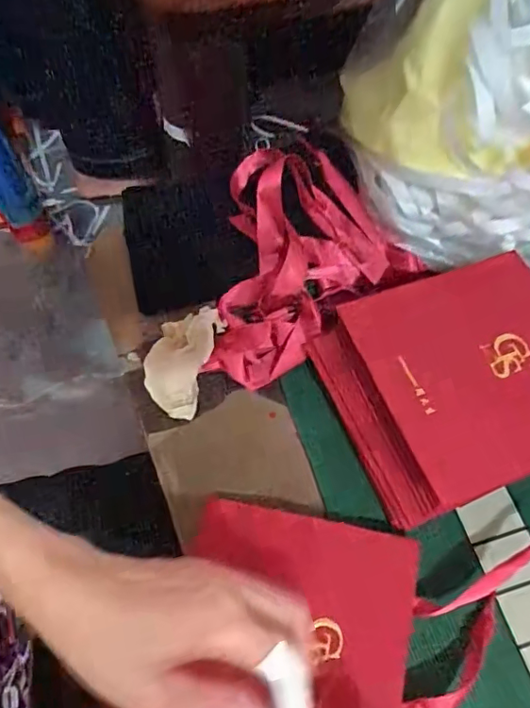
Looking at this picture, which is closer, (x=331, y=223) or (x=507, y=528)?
(x=507, y=528)

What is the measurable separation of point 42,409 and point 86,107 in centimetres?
56.0

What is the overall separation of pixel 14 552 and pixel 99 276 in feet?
3.124

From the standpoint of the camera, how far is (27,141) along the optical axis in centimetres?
116.7

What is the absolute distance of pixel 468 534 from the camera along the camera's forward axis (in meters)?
0.349

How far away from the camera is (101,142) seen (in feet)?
3.413

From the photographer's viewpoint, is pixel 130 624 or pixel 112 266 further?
pixel 112 266

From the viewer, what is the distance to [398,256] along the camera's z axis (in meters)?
0.402

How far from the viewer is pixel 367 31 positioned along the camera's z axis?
1.226ft

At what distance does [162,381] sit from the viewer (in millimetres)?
385

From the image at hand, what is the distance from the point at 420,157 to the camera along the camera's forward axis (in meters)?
0.378

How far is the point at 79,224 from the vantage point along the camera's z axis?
1083 millimetres

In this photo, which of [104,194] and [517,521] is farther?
[104,194]

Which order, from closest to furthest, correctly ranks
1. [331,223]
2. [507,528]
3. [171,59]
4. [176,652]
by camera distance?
[176,652] < [507,528] < [331,223] < [171,59]

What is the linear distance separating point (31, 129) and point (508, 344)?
1.114 metres

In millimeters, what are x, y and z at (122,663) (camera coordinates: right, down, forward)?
(-64, 138, 231)

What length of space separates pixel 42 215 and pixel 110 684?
38.84 inches

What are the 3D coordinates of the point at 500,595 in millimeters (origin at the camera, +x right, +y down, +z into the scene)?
(150, 153, 332)

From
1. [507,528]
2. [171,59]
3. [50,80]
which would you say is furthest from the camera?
[50,80]

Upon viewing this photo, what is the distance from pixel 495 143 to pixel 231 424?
25.6 cm

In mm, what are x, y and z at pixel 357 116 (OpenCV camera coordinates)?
(67, -169, 392)

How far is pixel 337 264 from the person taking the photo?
0.409 meters

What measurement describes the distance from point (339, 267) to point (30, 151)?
99.1 cm
